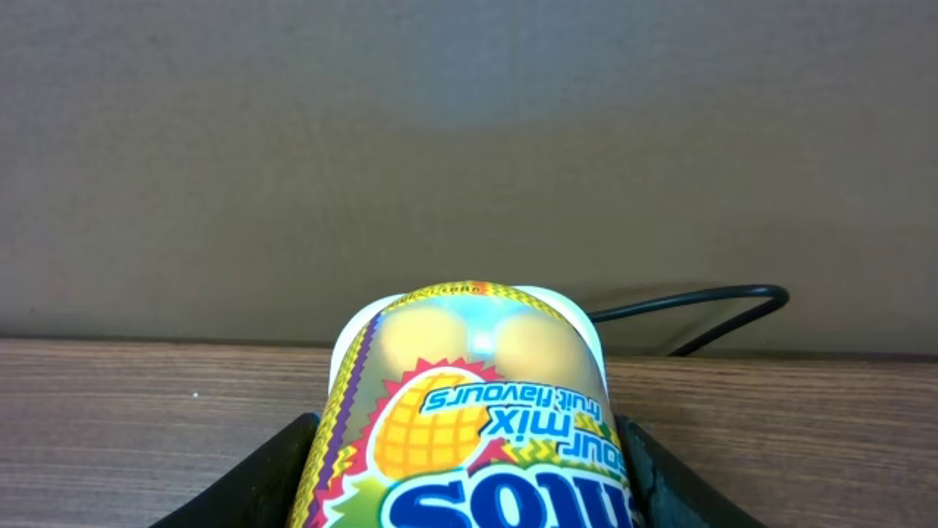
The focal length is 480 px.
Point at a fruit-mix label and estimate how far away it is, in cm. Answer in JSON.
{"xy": [466, 440], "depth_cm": 6.9}
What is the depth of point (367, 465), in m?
0.068
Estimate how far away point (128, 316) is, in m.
0.295
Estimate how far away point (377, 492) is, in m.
0.064
